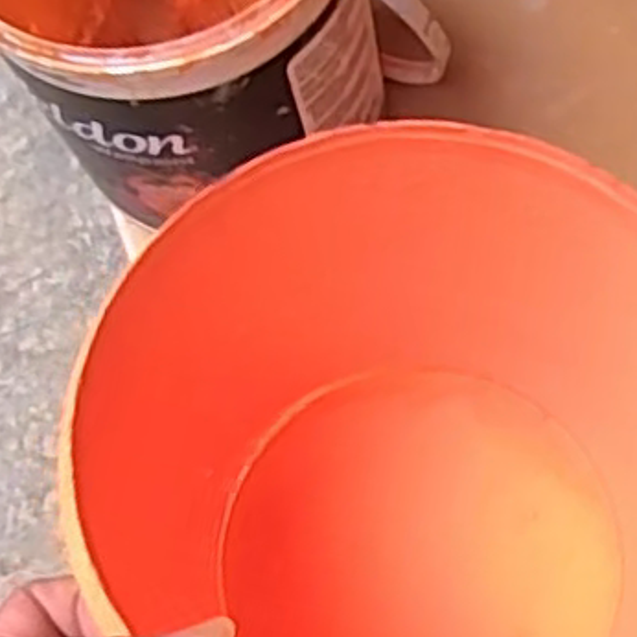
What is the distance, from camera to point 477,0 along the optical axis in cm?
63.5

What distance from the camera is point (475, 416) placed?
539 millimetres

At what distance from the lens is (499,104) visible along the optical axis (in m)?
0.609

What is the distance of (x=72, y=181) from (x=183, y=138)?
0.166m

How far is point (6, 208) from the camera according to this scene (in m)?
0.661

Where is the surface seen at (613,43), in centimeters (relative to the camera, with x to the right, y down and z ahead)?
(17.1, -16.0, 61.8)

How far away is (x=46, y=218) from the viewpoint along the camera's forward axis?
0.647 metres

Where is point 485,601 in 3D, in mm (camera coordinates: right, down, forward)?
(77, 130, 502)

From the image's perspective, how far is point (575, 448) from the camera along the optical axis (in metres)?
0.528

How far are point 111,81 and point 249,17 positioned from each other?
6.2 cm

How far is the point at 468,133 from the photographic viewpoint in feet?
1.276

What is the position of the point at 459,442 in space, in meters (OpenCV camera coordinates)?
(0.070, 0.060, 0.534)

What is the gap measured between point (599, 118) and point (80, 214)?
29.7 cm

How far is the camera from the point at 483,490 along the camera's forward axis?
523 millimetres

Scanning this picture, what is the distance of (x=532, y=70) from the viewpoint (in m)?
0.616

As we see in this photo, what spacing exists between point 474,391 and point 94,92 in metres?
0.228
